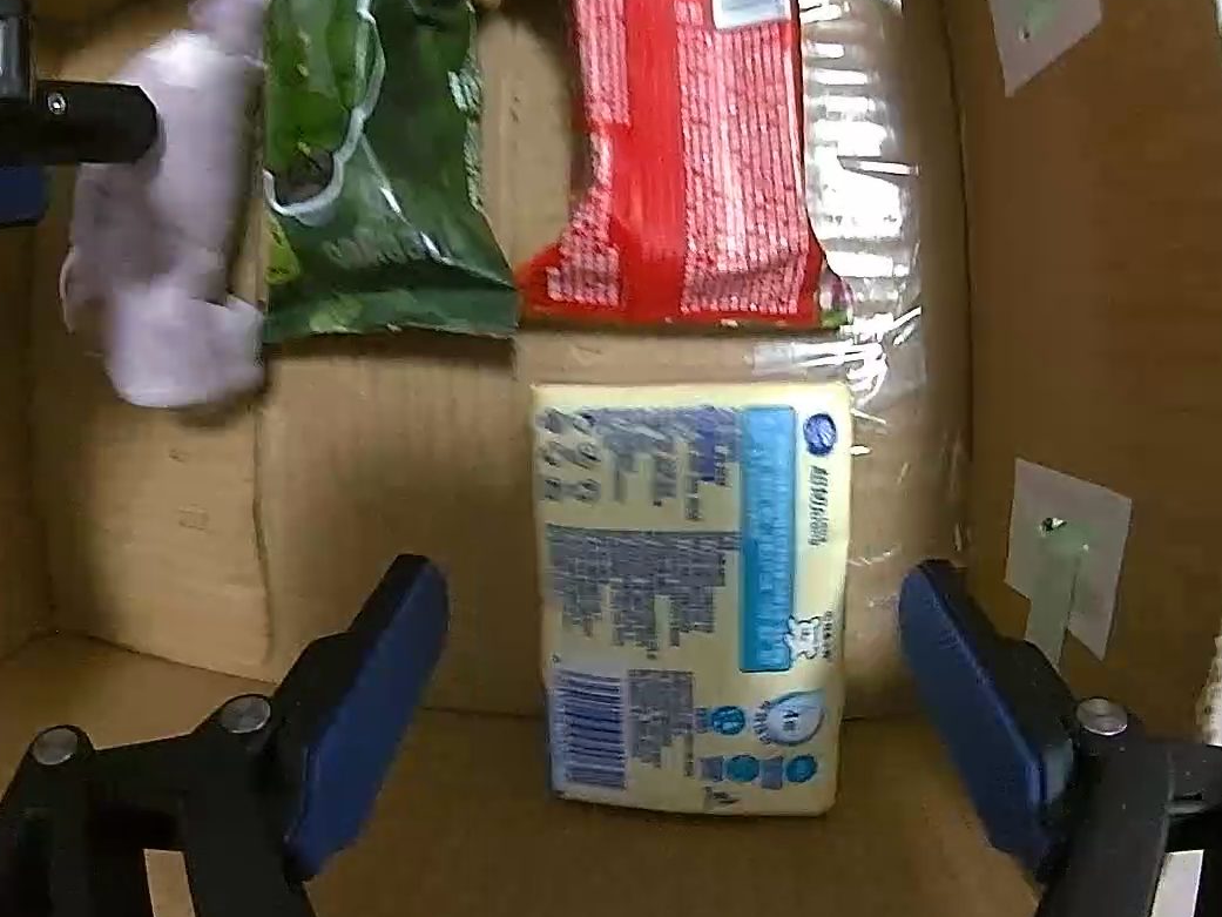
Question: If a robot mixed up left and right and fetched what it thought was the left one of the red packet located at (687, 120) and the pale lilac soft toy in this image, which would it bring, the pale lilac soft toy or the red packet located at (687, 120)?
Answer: the red packet

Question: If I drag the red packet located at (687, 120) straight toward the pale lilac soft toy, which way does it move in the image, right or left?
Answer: left

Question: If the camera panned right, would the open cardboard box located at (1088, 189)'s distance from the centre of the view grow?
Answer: no

